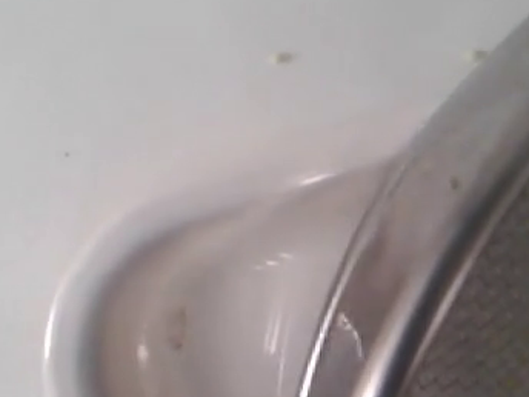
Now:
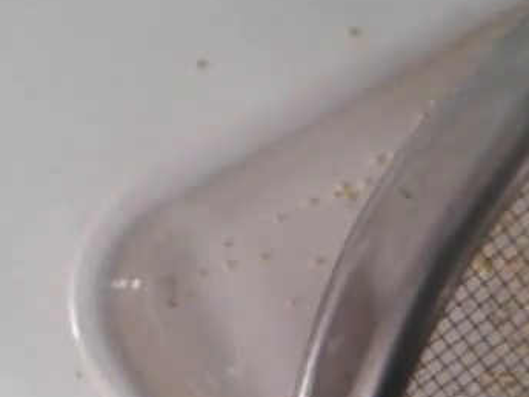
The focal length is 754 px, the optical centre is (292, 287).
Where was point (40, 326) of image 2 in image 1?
[5, 341]
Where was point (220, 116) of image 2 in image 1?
[282, 129]
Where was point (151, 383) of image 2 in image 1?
out of view
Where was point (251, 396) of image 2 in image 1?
out of view
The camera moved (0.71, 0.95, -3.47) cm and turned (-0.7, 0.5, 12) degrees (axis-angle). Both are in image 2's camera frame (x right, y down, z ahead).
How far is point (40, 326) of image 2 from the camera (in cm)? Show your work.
Match in image 1: (5, 341)
Lens distortion: small
Without the rotation = (5, 341) rotated by (0.7, -0.5, -12) degrees = (14, 391)
Parallax in y = 391 − 326 = 65 px
Pixels from centre = 391 − 287 = 104 px
Depth = (focal length × move down − pixels from centre × move ahead) ÷ parallax = (754 × 0.95 − 104 × (-3.47)) ÷ 65 = (716.3 − (-360.88)) ÷ 65 = 1077.18 ÷ 65 = 16.6 cm
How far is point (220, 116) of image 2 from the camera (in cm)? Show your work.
Match in image 1: (282, 129)
Lens distortion: small
Without the rotation = (282, 129) rotated by (0.7, -0.5, -12) degrees = (242, 126)
Parallax in x = 242 − 220 = 22 px
Pixels from centre = 242 − 292 = -50 px
Depth = (focal length × move right − pixels from centre × move ahead) ÷ parallax = (754 × 0.71 − (-50) × (-3.47)) ÷ 22 = (535.34 − 173.5) ÷ 22 = 361.84 ÷ 22 = 16.4 cm
